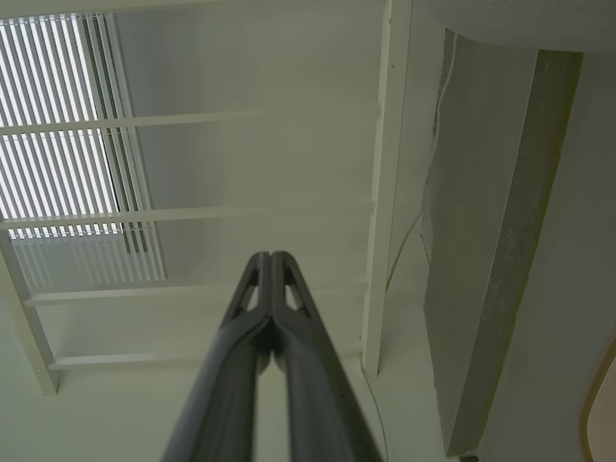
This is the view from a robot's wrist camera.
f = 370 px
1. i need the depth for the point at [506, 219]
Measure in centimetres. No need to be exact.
Roughly 70 centimetres from the viewpoint.
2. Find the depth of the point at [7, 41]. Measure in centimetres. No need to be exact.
I'd estimate 69 centimetres.
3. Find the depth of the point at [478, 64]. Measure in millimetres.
Roughly 742 millimetres.
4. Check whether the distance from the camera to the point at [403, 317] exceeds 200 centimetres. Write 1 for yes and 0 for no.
0
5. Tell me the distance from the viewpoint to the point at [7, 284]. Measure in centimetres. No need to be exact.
Roughly 77 centimetres.
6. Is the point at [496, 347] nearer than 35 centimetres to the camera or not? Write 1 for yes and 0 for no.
0
